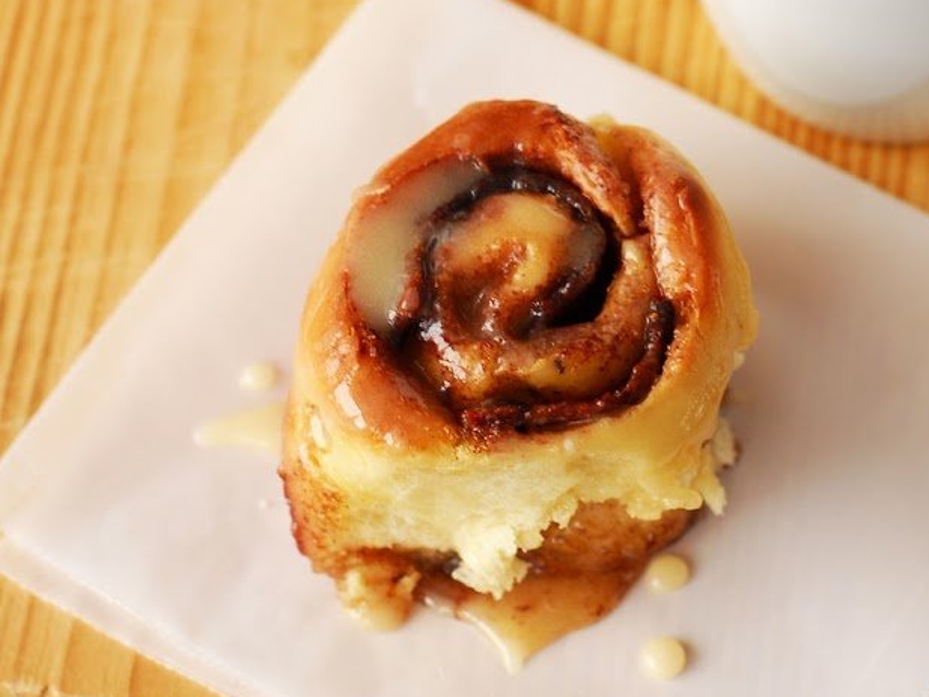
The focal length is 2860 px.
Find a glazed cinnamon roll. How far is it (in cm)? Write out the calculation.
Position in the image: (514, 374)
Edges: (393, 623), (615, 124)
Apparent size = √((615 − 393)² + (623 − 124)²) = 546 px
True size ≈ 8.0 cm
Depth = focal length × true size ÷ apparent size = 2860 × 8.0 ÷ 546 = 41.9 cm
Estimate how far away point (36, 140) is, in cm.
49.1
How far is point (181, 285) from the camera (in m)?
0.467
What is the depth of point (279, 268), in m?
0.468
